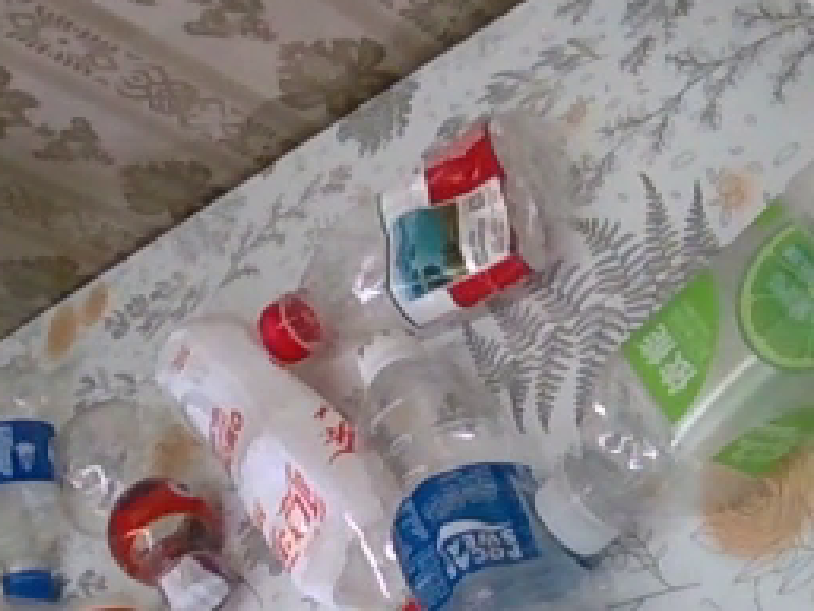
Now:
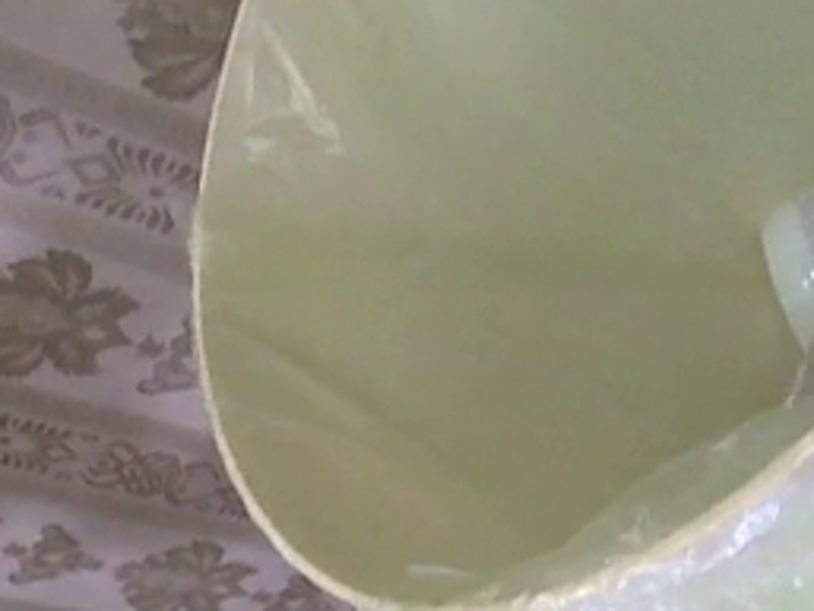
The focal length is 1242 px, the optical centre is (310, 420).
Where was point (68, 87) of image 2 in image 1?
out of view
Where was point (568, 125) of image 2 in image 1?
out of view
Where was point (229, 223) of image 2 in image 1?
out of view
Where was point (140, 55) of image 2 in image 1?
out of view
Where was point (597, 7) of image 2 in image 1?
out of view
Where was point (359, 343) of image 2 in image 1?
out of view
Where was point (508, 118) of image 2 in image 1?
out of view
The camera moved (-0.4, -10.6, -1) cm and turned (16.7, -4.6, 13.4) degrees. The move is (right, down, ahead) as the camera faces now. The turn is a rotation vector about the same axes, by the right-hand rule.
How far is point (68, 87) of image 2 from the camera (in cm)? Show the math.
Same point in image 1: out of view, so can't triangulate
Depth by eye ≈ 39.9 cm
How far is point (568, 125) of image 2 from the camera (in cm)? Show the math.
Same point in image 1: out of view, so can't triangulate
Depth by eye ≈ 38.7 cm
